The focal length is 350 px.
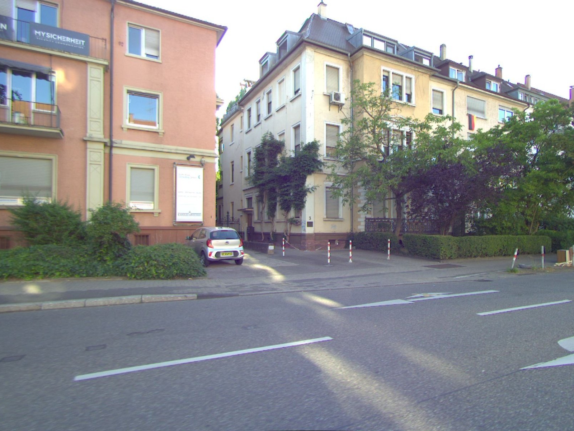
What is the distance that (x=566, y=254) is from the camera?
614 inches

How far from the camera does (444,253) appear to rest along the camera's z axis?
15.5m

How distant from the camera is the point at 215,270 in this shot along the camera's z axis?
12.3 metres

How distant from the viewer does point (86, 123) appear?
15.5m

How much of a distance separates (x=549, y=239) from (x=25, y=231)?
26.2 metres

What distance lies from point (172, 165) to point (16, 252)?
7.85m

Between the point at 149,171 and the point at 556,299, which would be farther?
the point at 149,171

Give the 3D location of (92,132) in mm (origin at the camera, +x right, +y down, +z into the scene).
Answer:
(-8196, -3377, 15592)

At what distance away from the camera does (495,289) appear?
8.40 metres

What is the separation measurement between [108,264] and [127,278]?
3.02 ft

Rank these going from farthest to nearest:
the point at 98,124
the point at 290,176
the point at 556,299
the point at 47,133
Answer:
the point at 290,176, the point at 98,124, the point at 47,133, the point at 556,299

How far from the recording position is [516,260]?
50.5ft

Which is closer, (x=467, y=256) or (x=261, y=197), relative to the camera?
(x=467, y=256)

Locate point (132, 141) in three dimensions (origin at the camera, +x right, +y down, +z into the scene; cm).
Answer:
(-707, -328, 1687)

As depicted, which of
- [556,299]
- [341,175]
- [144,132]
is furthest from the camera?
[341,175]

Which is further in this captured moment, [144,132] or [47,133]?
[144,132]

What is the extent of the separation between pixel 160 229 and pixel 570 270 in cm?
1709

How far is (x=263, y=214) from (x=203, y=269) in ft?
49.6

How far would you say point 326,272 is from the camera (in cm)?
1180

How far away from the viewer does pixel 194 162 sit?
59.4ft

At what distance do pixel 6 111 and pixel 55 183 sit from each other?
308 cm

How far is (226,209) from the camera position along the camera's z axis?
35.2 m

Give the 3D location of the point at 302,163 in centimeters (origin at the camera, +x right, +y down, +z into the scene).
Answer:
(90, -286, 2035)
